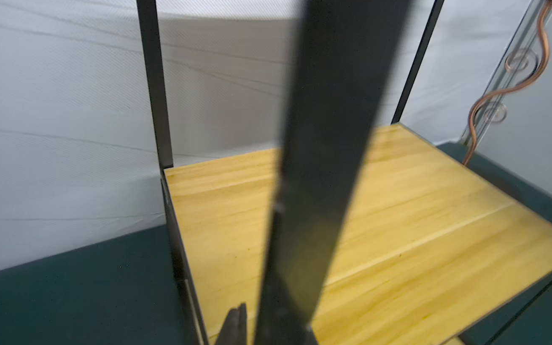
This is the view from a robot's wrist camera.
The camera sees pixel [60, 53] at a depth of 27.8 centimeters.
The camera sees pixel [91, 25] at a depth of 27.8 centimeters.
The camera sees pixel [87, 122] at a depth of 32.3 centimeters.
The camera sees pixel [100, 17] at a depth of 27.8 centimeters.
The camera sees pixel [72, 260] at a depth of 36.2 centimeters.
